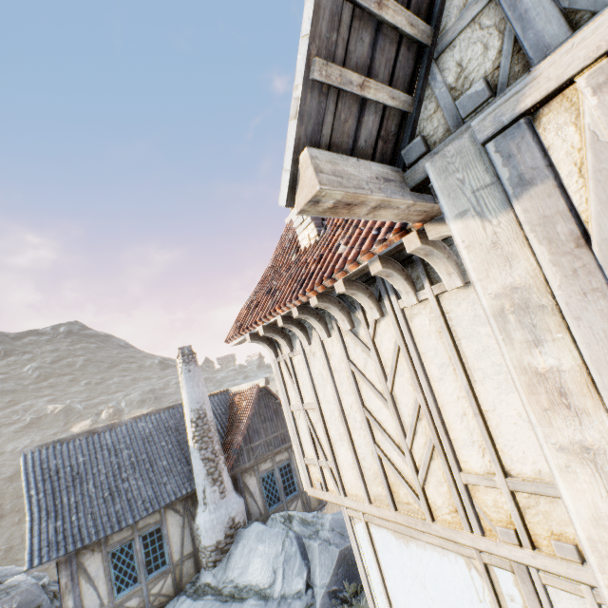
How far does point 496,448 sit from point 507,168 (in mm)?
2449

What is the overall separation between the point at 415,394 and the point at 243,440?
10.5 m

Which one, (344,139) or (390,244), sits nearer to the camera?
(344,139)

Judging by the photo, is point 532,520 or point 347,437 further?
point 347,437

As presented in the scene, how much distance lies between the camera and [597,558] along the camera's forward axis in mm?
1311

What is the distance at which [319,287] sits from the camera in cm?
359

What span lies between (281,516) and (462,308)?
433 inches

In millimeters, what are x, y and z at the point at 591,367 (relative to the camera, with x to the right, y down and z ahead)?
(1155, 254, 1222)

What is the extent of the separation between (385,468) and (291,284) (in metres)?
2.80

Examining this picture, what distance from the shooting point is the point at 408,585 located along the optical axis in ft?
14.8

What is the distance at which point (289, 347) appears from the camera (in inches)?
202

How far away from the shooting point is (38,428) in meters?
50.7

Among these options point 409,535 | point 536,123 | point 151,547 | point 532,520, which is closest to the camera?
point 536,123

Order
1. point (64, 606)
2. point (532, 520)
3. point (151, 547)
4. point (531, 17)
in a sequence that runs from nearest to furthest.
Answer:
point (531, 17) < point (532, 520) < point (64, 606) < point (151, 547)

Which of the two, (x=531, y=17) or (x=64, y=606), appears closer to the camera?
(x=531, y=17)

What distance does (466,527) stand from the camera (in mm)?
2984

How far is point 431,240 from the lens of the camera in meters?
2.65

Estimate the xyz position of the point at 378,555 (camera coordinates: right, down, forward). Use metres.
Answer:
(1.22, 4.09, 4.95)

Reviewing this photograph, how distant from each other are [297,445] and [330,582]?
18.1ft

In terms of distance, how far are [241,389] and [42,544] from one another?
25.3ft

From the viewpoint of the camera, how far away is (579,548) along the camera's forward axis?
7.59 feet

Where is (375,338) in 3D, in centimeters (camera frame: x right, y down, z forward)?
(87, 42, 369)

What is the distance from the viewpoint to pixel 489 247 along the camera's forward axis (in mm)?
1503
